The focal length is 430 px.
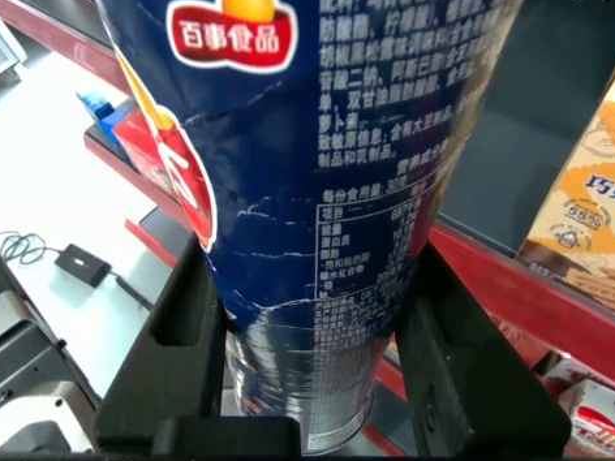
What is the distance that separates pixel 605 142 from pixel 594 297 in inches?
4.42

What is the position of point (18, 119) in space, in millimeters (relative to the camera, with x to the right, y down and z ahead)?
(-1317, -509, 1817)

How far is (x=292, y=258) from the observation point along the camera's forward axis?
0.071 metres

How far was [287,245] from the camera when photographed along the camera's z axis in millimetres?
69

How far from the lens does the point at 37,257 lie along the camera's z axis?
56.18 inches

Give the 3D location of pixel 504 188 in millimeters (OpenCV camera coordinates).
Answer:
(140, -30, 312)

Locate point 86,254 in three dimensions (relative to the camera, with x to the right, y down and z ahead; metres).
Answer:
(-0.746, 0.081, 1.368)

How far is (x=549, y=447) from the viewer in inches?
2.73

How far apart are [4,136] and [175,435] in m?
2.223

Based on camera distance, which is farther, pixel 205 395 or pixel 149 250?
pixel 149 250

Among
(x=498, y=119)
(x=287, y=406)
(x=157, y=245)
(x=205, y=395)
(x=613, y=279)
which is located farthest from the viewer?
(x=157, y=245)

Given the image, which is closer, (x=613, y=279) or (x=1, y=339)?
(x=613, y=279)

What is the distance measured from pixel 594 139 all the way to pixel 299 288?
166 millimetres

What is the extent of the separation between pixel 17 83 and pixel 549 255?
241.6 centimetres

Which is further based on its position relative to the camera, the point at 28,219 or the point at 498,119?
the point at 28,219

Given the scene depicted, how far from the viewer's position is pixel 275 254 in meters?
0.071

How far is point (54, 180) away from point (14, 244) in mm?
288

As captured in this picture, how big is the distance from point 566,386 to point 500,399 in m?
0.590

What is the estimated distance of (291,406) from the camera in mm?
115

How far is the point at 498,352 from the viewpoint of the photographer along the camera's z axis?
82 mm

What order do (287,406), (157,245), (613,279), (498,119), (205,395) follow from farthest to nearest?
(157,245)
(498,119)
(613,279)
(287,406)
(205,395)

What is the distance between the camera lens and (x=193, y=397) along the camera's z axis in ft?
0.233

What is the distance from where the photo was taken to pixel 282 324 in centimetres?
8.6
